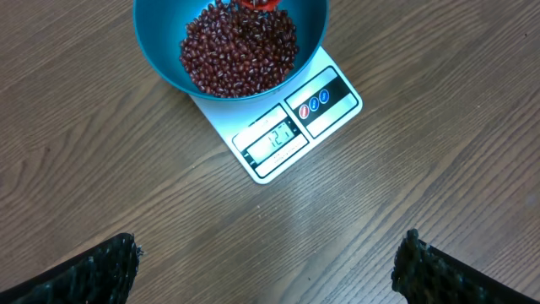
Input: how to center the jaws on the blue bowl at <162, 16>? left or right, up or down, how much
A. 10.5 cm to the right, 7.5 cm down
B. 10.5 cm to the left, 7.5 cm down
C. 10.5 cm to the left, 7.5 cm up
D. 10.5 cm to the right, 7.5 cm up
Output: C
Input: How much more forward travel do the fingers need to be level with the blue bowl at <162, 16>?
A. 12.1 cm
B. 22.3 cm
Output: B
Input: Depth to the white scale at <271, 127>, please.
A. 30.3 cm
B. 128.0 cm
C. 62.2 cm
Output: A
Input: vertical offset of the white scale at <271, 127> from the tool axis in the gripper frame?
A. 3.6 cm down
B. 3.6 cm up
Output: A
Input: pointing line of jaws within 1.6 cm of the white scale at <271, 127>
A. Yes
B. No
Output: B
